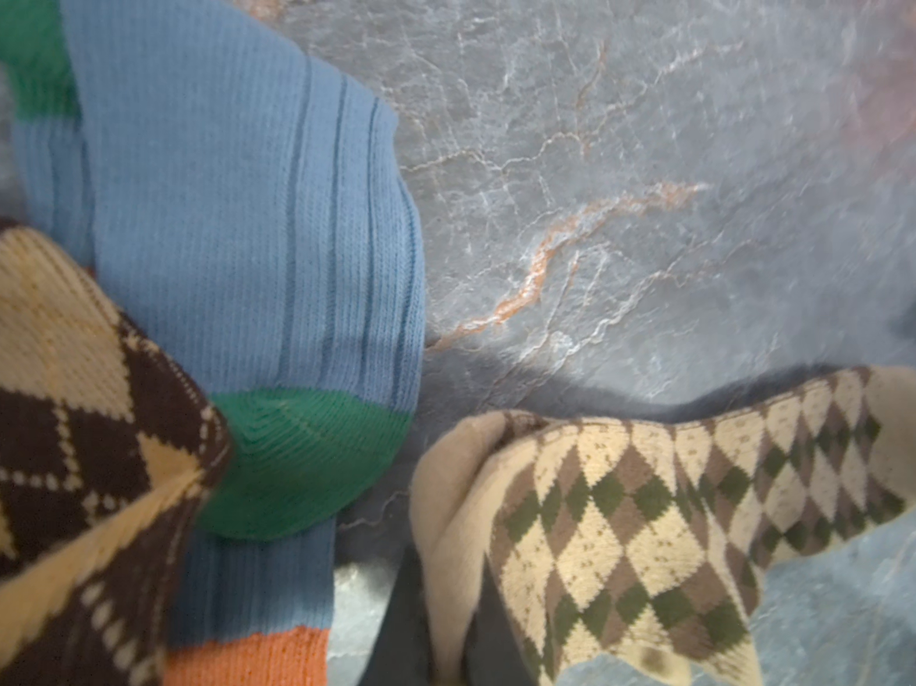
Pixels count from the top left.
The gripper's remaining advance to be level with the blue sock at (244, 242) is 3.1 cm.
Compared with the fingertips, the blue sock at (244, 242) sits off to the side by 4.5 cm left.
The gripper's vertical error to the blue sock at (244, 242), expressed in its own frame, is 6.6 cm up.
